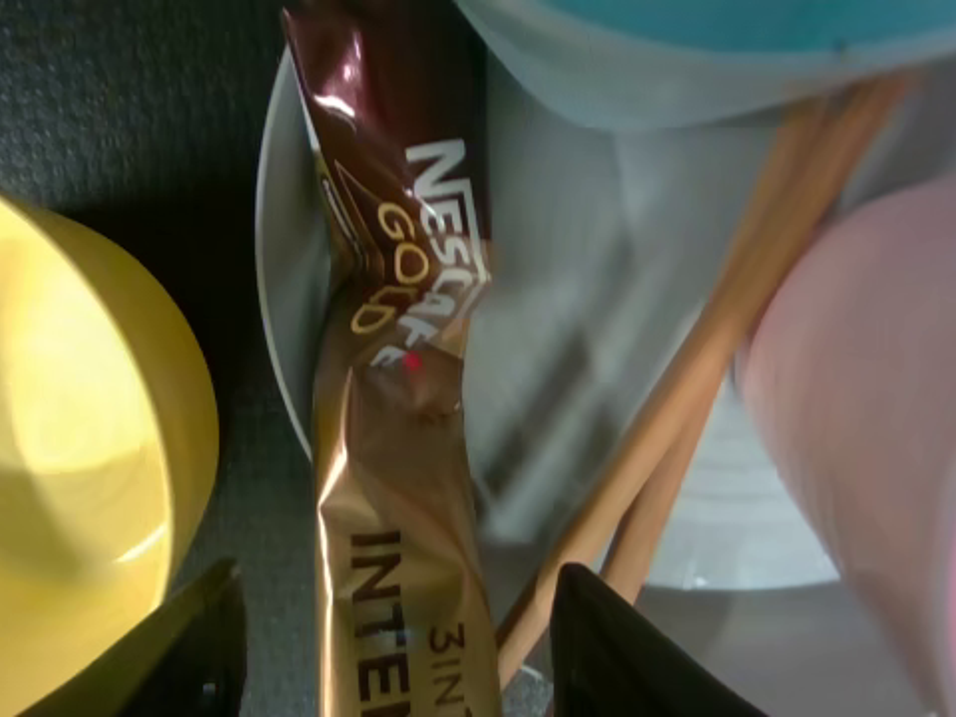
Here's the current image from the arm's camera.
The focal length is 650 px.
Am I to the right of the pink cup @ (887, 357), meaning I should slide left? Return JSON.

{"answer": false}

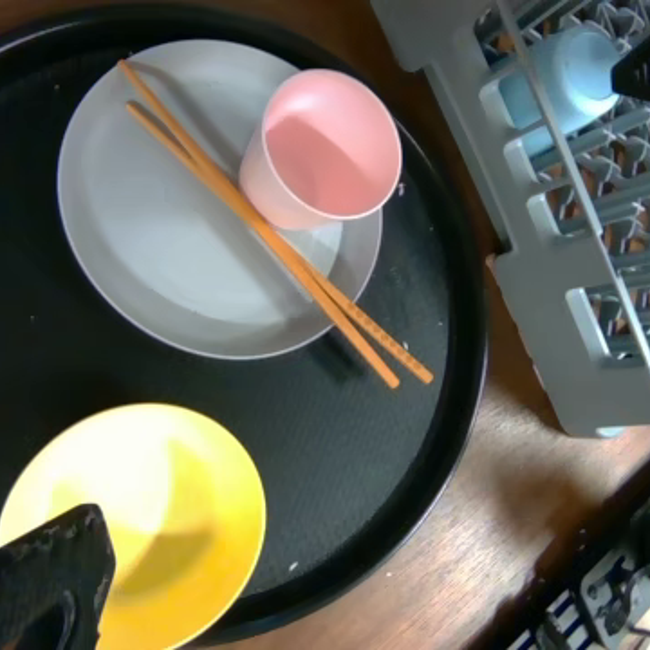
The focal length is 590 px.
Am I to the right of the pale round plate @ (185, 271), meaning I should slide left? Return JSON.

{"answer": true}

